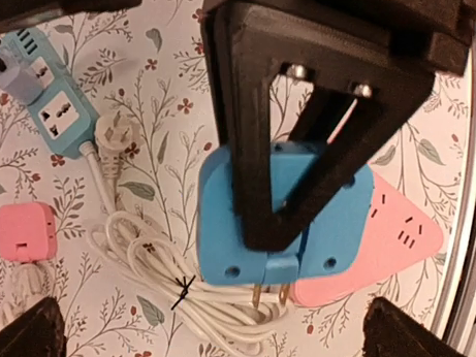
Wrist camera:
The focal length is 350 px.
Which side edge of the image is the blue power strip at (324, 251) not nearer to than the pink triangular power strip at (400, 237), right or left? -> Right
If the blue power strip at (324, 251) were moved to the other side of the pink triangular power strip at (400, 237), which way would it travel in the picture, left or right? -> Right
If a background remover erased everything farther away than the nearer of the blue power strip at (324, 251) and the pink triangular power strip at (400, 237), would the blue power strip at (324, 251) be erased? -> No
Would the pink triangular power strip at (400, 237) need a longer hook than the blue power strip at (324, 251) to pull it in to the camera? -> Yes
